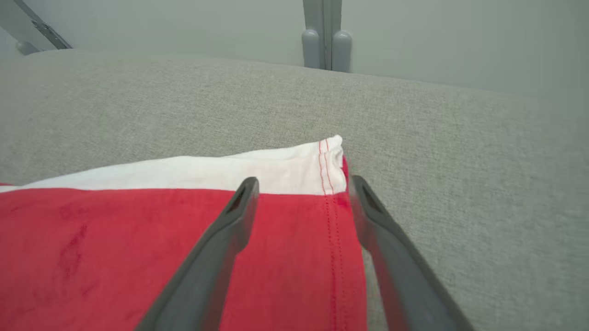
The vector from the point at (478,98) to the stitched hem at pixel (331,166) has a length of 153 mm.
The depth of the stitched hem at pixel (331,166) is 162 mm.
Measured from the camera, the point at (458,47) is 401 mm away.
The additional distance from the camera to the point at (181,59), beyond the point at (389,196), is 126 mm.
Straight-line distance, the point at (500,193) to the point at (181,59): 341 mm.
